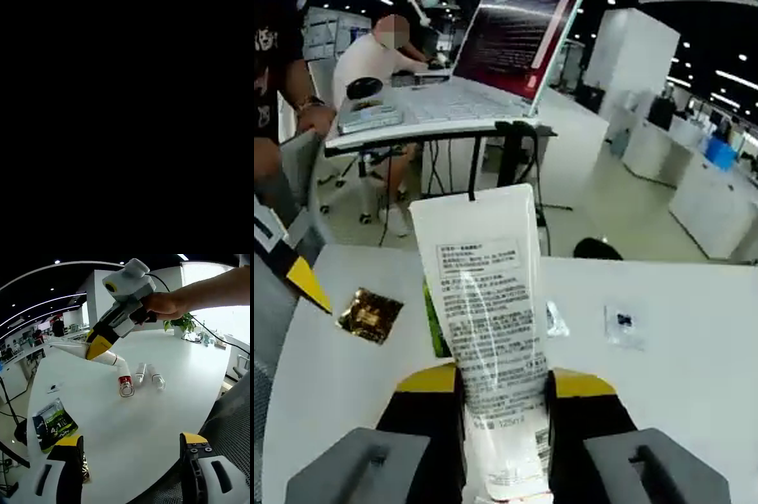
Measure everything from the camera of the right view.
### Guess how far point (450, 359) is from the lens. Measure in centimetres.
Close to 26.2 centimetres.

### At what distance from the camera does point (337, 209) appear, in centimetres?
Close to 155.7 centimetres.

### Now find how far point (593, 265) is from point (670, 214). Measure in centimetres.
It's about 274.0 centimetres.

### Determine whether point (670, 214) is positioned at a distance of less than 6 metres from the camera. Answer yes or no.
yes

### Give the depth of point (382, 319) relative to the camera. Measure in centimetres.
Approximately 28.0 centimetres.

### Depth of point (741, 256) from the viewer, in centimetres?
It's 212.1 centimetres away.

